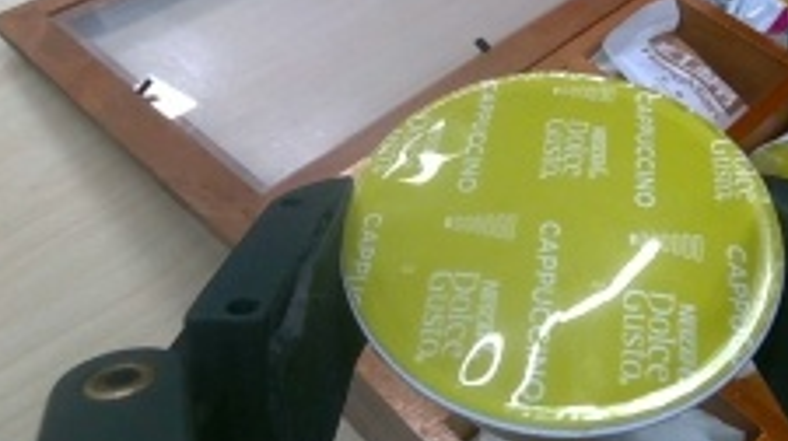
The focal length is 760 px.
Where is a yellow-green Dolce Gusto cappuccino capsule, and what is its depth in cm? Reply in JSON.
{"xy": [565, 250], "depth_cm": 8.9}
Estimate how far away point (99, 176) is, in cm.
28.3
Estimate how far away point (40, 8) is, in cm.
31.2
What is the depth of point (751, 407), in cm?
19.2
